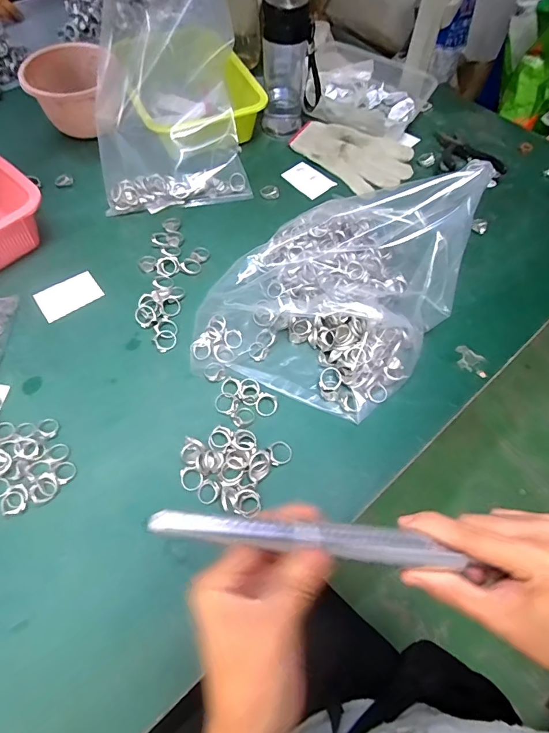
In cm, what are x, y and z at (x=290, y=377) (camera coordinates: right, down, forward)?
(1.9, 1.3, 50.0)

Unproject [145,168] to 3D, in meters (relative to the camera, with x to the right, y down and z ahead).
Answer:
(-0.194, -0.297, 0.638)

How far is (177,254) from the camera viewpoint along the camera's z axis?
1.937ft

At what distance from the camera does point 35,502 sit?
419 millimetres

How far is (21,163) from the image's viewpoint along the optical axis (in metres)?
0.669

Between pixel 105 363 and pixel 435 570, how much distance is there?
16.08 inches

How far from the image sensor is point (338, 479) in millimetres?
443

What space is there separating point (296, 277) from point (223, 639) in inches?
16.02

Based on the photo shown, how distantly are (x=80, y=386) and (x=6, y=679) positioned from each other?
273mm

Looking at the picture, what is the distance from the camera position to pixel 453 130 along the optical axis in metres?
0.758

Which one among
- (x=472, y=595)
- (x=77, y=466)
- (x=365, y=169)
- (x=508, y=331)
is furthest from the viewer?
(x=365, y=169)

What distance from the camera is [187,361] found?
0.501 metres

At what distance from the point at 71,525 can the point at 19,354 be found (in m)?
0.220

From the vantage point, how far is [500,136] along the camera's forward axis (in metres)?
0.753

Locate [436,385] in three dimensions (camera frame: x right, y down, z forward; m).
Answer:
(0.190, 0.022, 0.498)

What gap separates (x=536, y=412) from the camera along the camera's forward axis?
129.3 cm

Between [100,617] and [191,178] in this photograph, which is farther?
[191,178]

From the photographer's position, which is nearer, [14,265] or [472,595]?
[472,595]

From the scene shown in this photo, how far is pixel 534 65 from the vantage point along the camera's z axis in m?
1.432

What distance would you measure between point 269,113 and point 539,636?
0.786 meters

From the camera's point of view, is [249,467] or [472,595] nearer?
[472,595]

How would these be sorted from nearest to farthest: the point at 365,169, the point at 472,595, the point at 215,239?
the point at 472,595 → the point at 215,239 → the point at 365,169

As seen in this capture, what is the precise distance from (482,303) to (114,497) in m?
0.504
